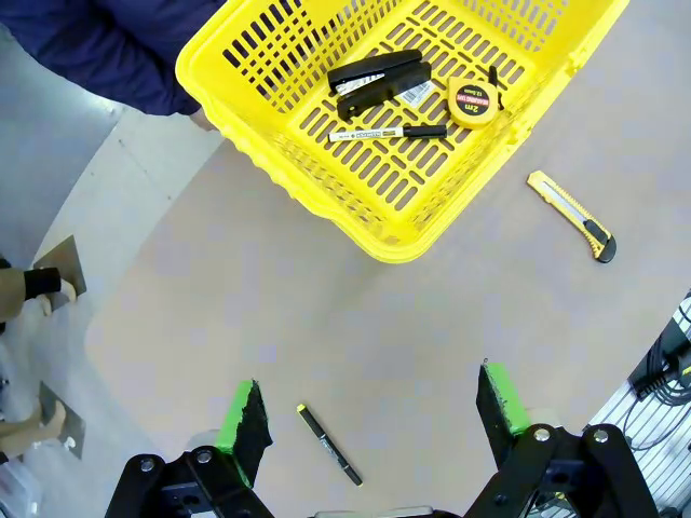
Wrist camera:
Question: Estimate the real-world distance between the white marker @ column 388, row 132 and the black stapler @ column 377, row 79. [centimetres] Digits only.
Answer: 6.3

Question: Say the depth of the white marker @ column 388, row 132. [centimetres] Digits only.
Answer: 42.4

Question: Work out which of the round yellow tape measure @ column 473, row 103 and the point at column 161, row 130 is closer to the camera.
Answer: round yellow tape measure @ column 473, row 103

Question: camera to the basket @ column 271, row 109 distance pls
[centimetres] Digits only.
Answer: 40.8

